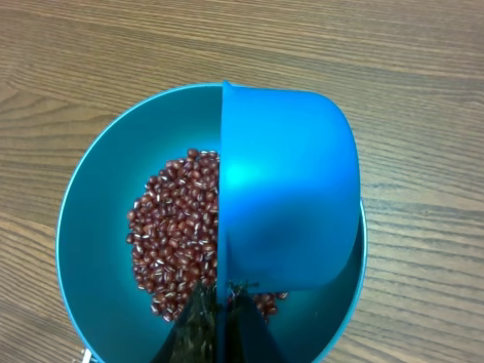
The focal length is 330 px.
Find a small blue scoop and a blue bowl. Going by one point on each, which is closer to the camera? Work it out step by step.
Small blue scoop: pixel (289, 163), depth ≈ 10.1 cm
Blue bowl: pixel (171, 123), depth ≈ 21.0 cm
Depths: 10.1 < 21.0
Closer to the camera: small blue scoop
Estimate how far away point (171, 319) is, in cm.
21.6
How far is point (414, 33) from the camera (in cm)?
28.2
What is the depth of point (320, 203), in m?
0.10
